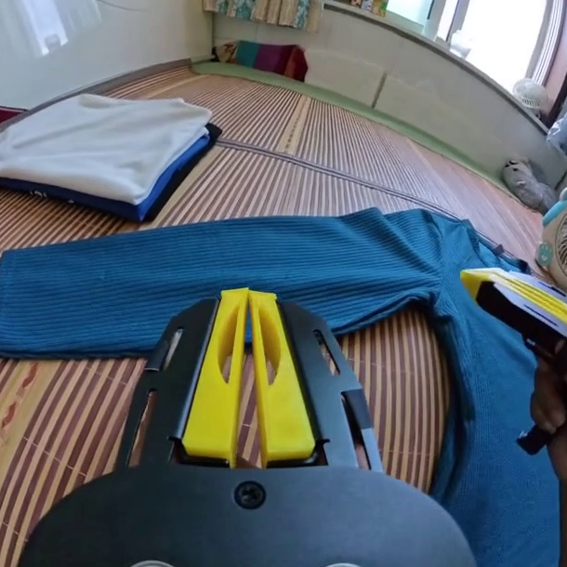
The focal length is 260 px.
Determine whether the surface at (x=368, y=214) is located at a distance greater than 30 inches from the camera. No
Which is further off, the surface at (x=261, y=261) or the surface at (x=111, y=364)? The surface at (x=261, y=261)
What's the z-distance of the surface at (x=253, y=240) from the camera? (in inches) Roughly 11.5 inches
